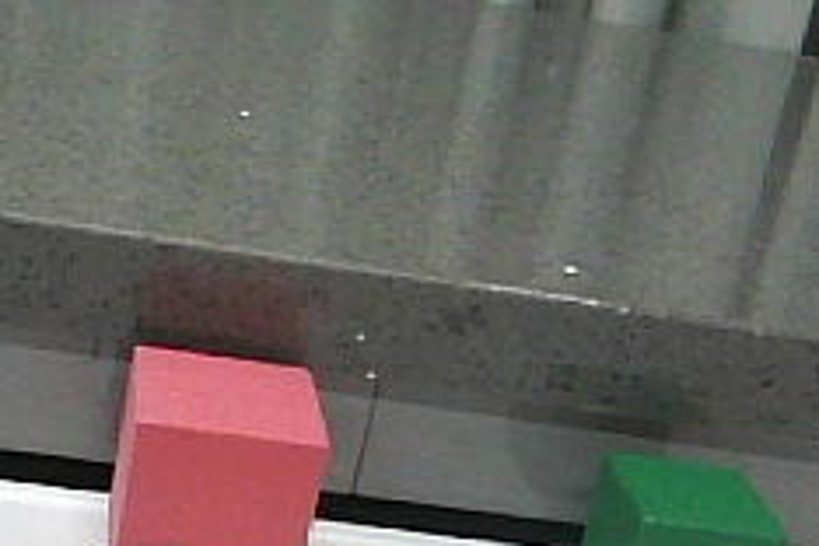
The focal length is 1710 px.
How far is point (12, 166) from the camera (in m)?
0.61
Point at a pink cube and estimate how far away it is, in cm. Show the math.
Pixel: (222, 474)
Endpoints: (117, 466), (318, 495)
Span in the image = √((318 − 117)² + (495 − 466)²) = 203 px
True span ≈ 6.1 cm
Depth = focal length × true span ÷ span in the image = 1710 × 6.1 ÷ 203 = 51.4 cm
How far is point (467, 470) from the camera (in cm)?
60.0
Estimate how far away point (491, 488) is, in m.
0.60
